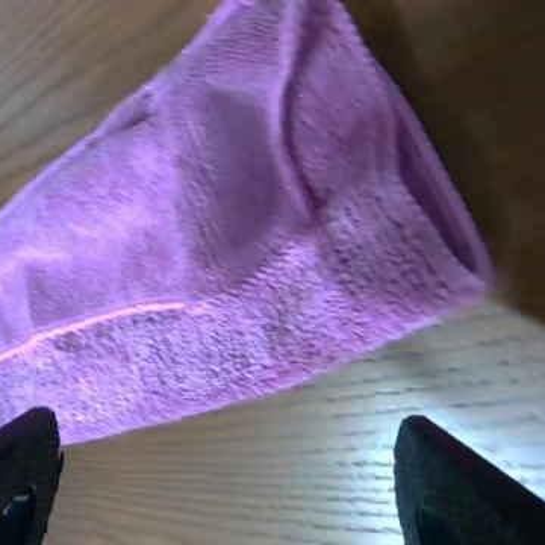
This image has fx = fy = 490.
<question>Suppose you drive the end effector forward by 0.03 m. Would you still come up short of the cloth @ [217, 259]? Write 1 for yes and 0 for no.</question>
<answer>1</answer>
